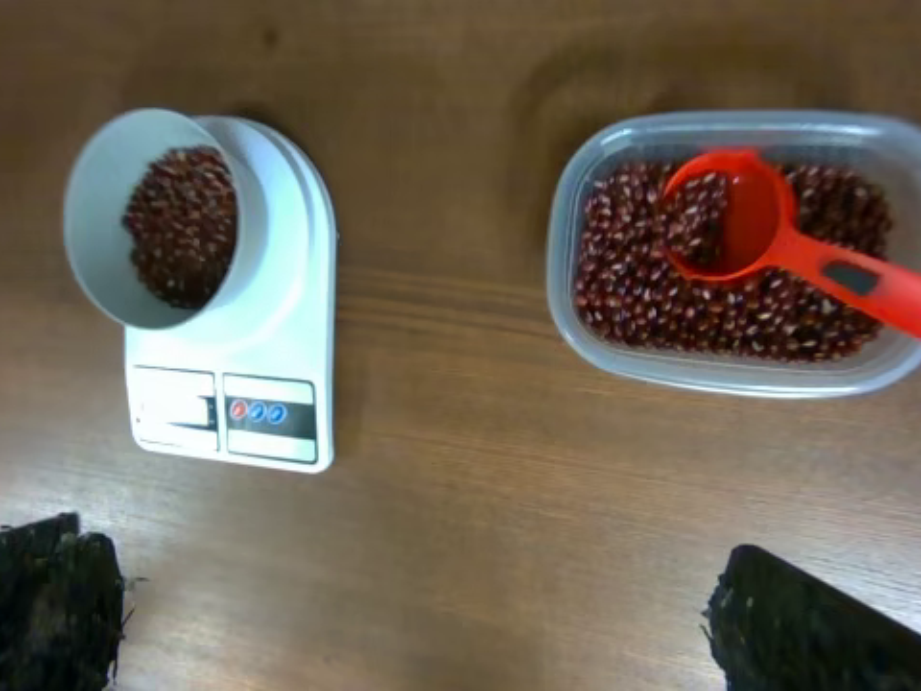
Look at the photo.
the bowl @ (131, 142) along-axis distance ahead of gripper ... 30.2cm.
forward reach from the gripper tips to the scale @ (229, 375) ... 28.9cm.
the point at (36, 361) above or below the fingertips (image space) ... Above.
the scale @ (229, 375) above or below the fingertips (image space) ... Above.
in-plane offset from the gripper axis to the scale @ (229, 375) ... 13.1cm left; 11.6cm down.
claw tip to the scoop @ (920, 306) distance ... 23.8cm.
